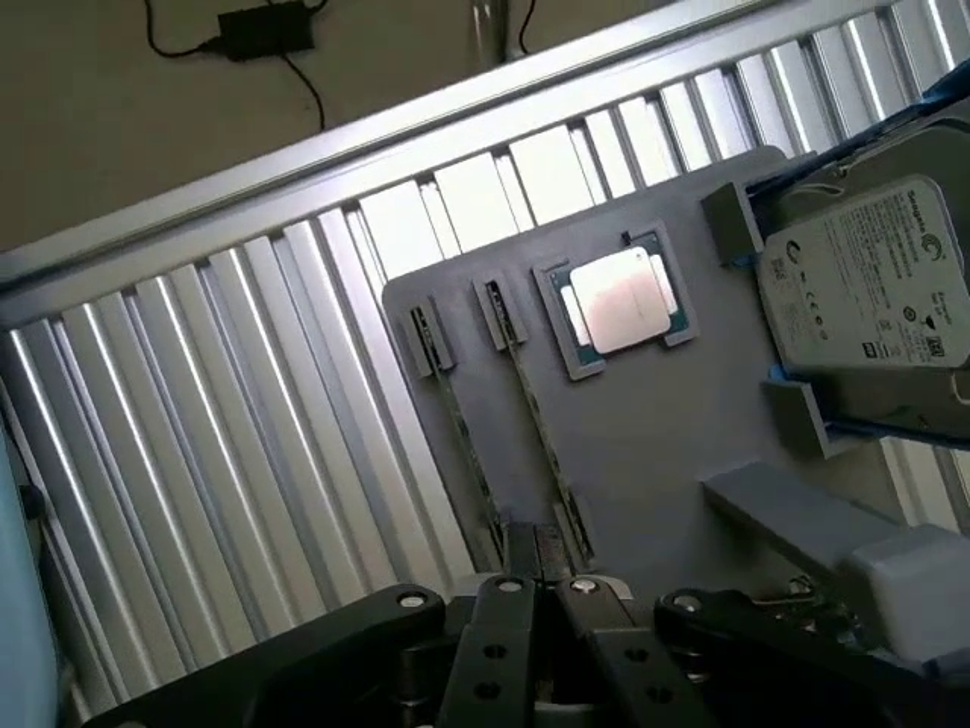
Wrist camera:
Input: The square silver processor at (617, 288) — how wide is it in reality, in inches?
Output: 1.5 inches
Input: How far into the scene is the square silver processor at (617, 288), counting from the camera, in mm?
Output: 275 millimeters
